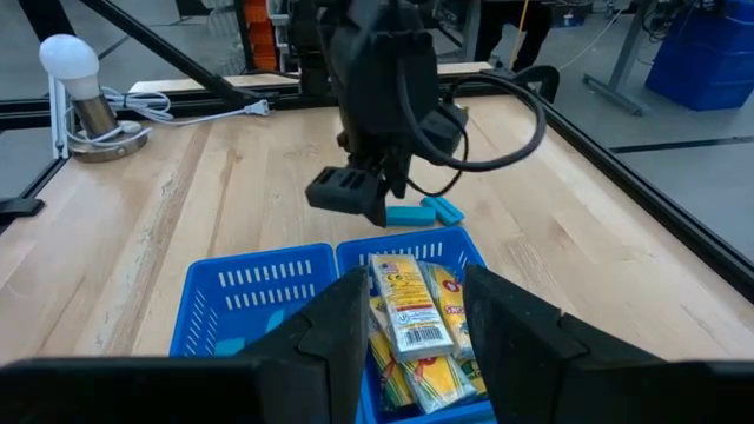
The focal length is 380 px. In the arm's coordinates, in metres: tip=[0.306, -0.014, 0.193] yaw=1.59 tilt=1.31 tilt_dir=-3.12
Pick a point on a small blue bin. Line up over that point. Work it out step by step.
Small blue bin: pixel (441, 246)
Spot straight below the gripper: below the image
Offset right in the image ≈ 0.042 m
Offset up in the image ≈ 0.179 m
Image right, in the arm's axes = (cos(yaw), sin(yaw)) = (cos(1.59), sin(1.59)) = (-0.019, 1.000)
Image up, in the arm's axes = (-sin(yaw), cos(yaw)) = (-1.000, -0.019)
Move = offset right × image right + offset up × image up = 0.042 × (-0.019, 1.000) + 0.179 × (-1.000, -0.019) = (-0.180, 0.039) m
Goal = tip + move = (0.306, -0.014) + (-0.180, 0.039) = (0.126, 0.025) m
Length of the move = √((-0.180)² + 0.039²) = 0.184 m
Lined up already (within 0.02 m)? 0.184 ≥ 0.02, so no
